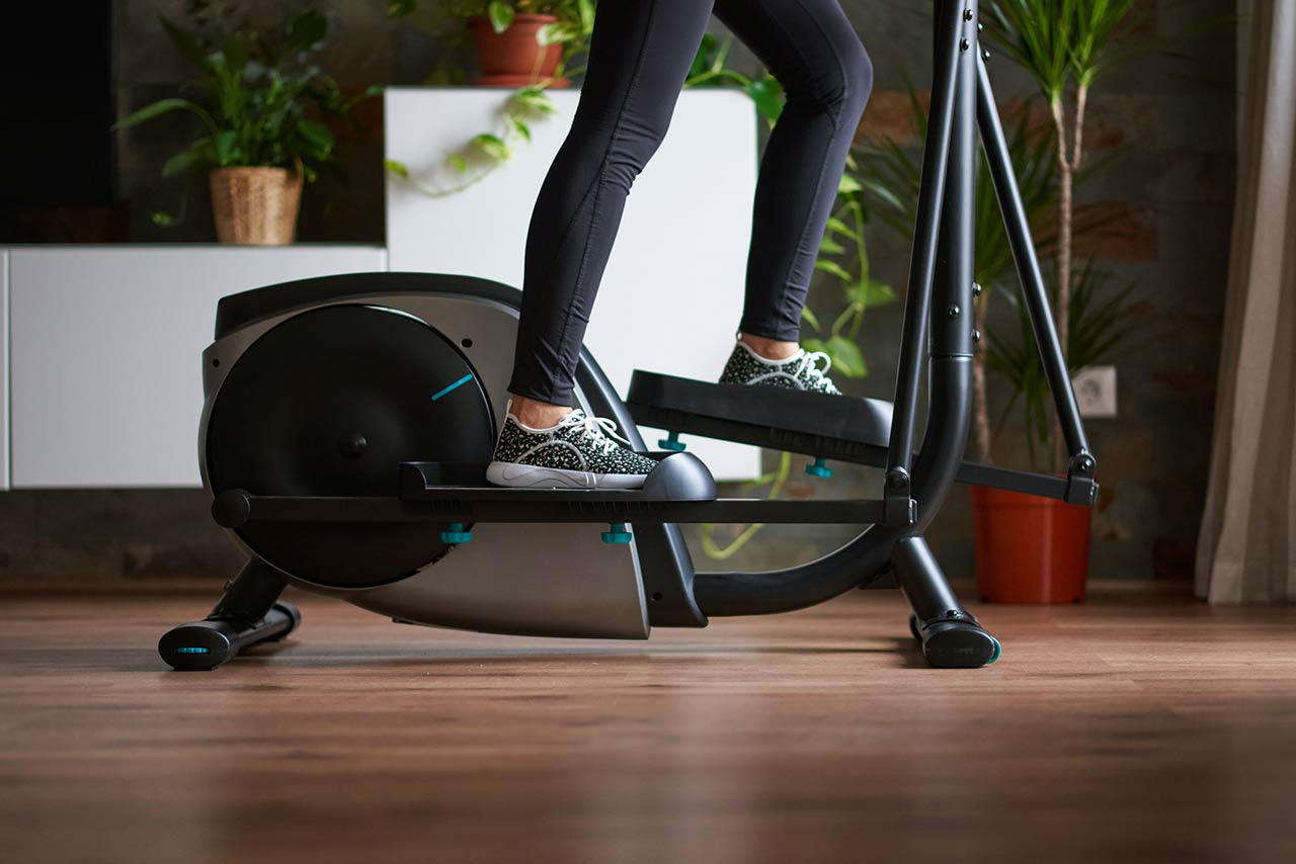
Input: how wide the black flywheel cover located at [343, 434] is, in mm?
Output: Close to 462 mm.
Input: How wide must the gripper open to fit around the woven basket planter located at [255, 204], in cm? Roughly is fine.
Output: That'd be about 20 cm.
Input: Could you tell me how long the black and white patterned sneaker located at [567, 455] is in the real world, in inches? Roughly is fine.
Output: 10 in end to end.
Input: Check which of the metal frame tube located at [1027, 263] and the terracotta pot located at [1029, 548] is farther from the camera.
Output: It would be the terracotta pot.
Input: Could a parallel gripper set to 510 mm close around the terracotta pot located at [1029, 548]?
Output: Yes
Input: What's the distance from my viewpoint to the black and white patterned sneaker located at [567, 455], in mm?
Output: Its depth is about 3171 mm.
